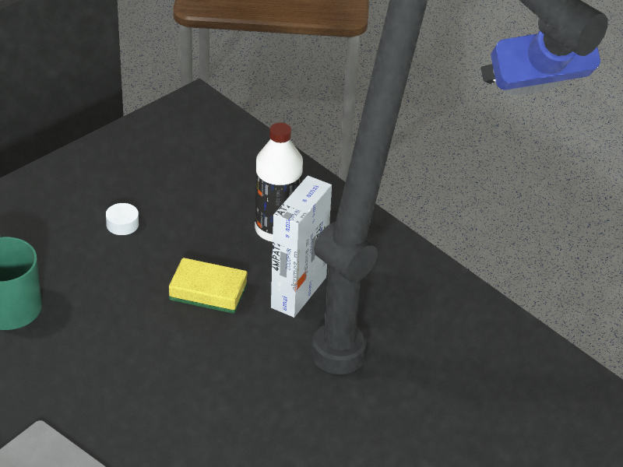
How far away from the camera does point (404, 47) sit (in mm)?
1842

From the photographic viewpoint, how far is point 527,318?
2228 millimetres

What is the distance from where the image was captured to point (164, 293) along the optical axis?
2.239 m

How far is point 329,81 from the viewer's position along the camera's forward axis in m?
4.140

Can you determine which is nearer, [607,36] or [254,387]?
[254,387]

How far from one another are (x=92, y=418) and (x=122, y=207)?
15.53 inches

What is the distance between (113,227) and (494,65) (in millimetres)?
629

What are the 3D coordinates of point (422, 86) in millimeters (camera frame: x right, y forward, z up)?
(290, 4137, 384)

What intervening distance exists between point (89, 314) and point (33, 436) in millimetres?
239

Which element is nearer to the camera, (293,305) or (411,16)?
(411,16)

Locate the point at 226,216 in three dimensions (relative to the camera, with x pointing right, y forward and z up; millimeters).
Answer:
(-128, 2364, 25)

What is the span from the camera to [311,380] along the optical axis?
2.125m

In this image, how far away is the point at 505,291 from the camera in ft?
11.731

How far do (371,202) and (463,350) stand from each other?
31.9 centimetres

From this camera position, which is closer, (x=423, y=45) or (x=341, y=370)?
(x=341, y=370)

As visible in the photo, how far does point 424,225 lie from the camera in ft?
12.245

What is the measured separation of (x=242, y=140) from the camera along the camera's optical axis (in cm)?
250.0
